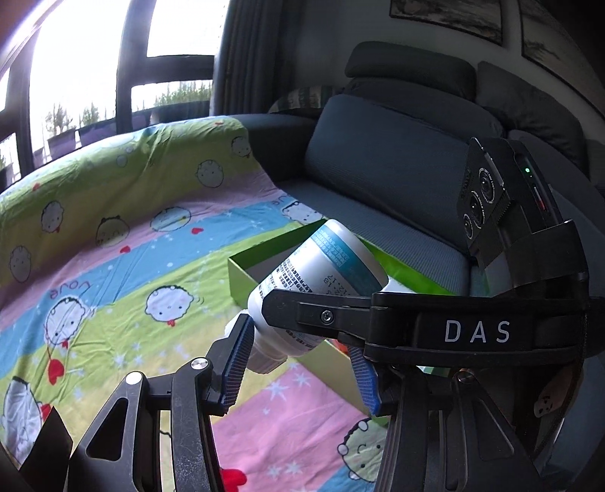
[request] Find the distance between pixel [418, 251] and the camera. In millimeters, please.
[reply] approximately 541mm
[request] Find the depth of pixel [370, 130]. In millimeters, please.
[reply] approximately 659mm
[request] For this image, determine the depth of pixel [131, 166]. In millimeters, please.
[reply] approximately 434mm
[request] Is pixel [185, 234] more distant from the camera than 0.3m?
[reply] yes
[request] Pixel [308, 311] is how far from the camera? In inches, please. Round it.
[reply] approximately 4in
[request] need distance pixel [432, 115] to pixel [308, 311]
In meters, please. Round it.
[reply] approximately 0.87m
